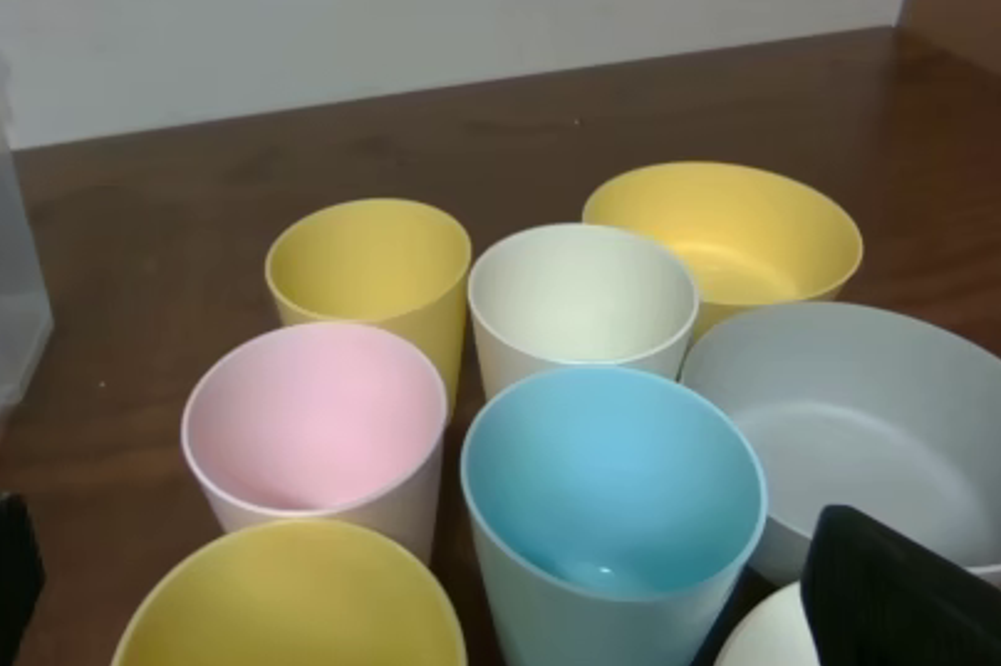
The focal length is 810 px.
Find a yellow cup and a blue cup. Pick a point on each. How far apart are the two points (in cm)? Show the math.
Yellow cup: at (298, 625), depth ≈ 21.1 cm
Blue cup: at (610, 474), depth ≈ 25.1 cm
Gap in the image plane ≈ 9.7 cm
Depth gap = 25.1 - 21.1 = 4.0 cm
Straight-line distance = sqrt(gap in the image plane^2 + depth gap^2) = sqrt(9.7^2 + 4.0^2) = 10.5 cm
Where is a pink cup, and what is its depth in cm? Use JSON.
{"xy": [320, 407], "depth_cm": 27.5}
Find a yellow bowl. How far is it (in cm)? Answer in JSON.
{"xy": [370, 263], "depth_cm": 33.4}
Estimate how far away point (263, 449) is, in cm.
27.1
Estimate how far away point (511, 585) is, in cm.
19.8
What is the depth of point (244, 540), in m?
0.196
